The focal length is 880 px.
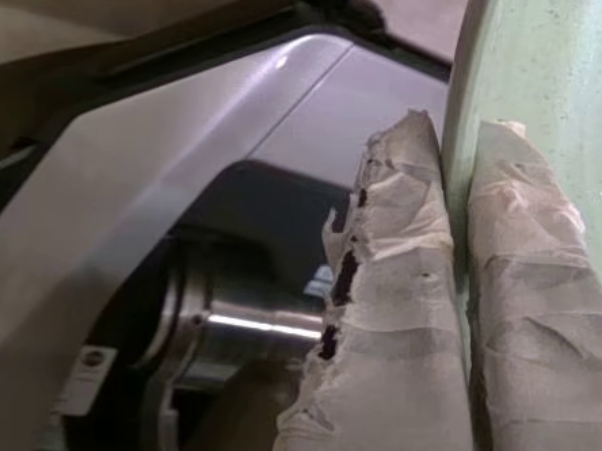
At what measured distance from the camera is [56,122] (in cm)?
50.5

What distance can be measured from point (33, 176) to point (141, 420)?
23.0cm

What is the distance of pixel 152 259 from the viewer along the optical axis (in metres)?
0.605

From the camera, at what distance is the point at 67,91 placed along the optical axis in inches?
20.47

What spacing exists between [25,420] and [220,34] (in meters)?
0.272

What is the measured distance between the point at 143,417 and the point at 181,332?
0.231ft

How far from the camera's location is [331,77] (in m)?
0.529

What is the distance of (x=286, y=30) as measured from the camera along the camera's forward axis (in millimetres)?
512

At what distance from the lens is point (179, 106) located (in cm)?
50.8

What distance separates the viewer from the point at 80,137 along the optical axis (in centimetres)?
50.8

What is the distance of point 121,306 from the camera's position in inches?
23.85

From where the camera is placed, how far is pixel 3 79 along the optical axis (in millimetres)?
609

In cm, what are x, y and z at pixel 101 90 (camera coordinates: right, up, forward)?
(-11.2, 7.7, 51.0)

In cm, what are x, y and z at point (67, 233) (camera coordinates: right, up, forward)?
(-13.3, -0.4, 52.1)

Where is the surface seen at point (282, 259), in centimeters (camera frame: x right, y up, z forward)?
(-1.1, -2.2, 59.5)
